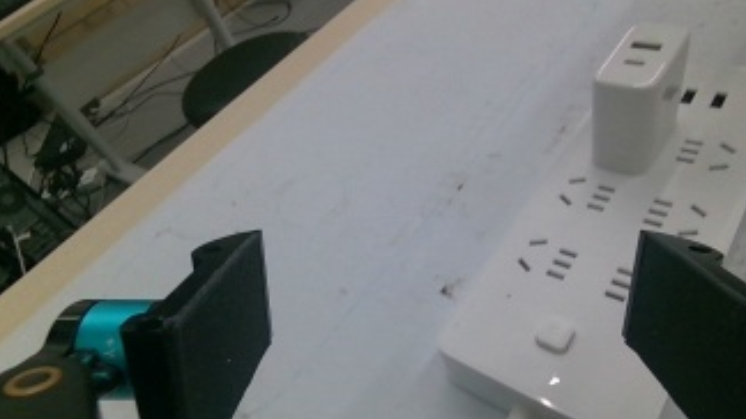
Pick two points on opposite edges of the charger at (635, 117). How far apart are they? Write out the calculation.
True size ≈ 6.6 cm
Edges: (630, 172), (645, 23)
Size in the image = √((645 - 630)² + (172 - 23)²) = 150 px
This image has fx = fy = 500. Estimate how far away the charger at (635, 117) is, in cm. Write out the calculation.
Distance from the camera = focal length × true size / size in the image = 500 × 6.6 / 150 = 22.0 cm
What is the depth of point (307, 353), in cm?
25.7
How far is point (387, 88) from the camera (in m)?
0.39
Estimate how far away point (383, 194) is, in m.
0.32
